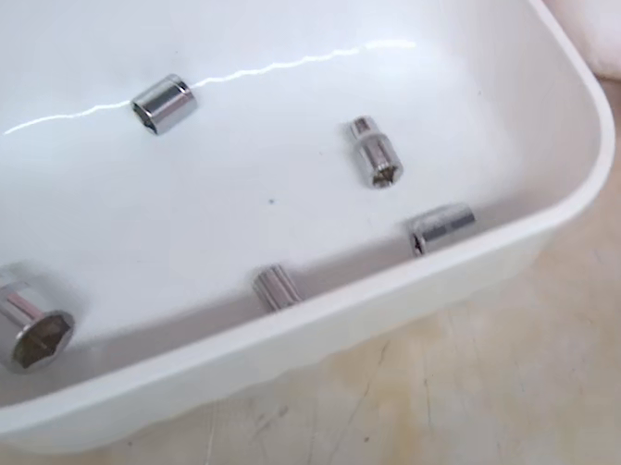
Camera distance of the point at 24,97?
Measured from the camera, the point at 24,97 is 292mm away.
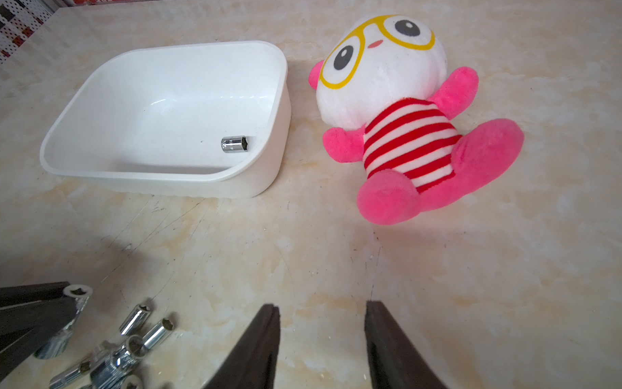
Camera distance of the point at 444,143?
Measured from the camera, the point at 444,143 is 168mm away.
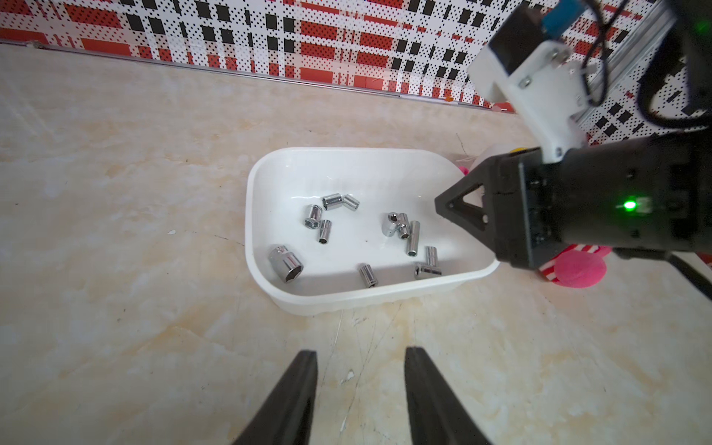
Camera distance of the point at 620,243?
Measured from the camera, the point at 620,243 is 131mm away.
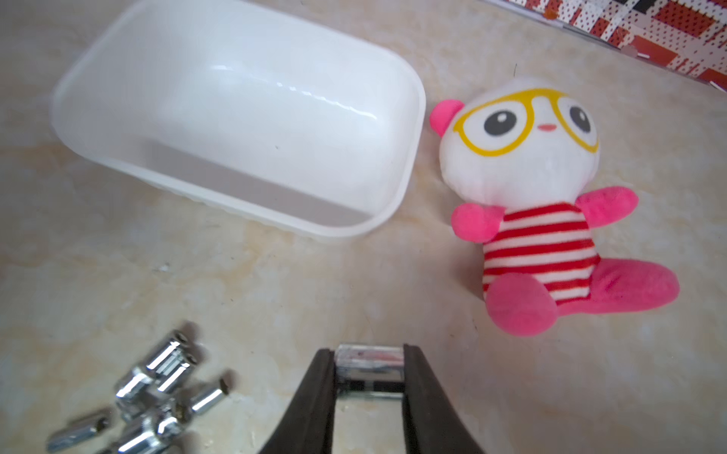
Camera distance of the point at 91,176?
Measured from the camera, the point at 91,176 is 221mm away.
